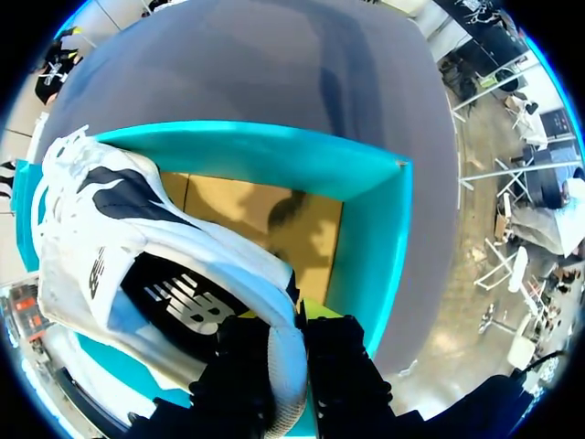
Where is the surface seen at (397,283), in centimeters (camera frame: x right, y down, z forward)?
(7.1, 4.0, 11.1)

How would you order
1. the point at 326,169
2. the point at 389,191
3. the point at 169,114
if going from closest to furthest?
the point at 389,191 → the point at 326,169 → the point at 169,114

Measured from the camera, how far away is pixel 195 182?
9.34 inches

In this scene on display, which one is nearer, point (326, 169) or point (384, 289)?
point (384, 289)

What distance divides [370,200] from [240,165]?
124 millimetres

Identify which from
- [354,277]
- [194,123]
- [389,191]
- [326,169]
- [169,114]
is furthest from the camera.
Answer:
[169,114]

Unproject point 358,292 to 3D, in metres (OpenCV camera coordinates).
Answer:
(0.059, 0.060, 0.155)

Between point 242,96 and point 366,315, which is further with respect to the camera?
point 242,96

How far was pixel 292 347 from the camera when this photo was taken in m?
0.068

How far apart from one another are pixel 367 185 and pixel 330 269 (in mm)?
130

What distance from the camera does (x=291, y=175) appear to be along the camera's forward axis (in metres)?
0.183

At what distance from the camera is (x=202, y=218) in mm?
239

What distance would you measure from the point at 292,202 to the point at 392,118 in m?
0.219

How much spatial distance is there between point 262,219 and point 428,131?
325 millimetres

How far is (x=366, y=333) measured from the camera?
0.122 m

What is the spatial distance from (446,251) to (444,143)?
7.99 inches

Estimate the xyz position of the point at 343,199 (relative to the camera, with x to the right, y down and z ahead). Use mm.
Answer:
(65, -30, 234)

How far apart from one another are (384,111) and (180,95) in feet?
1.120

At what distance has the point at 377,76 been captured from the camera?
0.246 meters

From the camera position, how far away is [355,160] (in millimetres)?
119

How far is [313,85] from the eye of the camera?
0.798 feet

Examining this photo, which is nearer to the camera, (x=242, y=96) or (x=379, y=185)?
(x=379, y=185)

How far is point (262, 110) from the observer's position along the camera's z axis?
24.2 cm
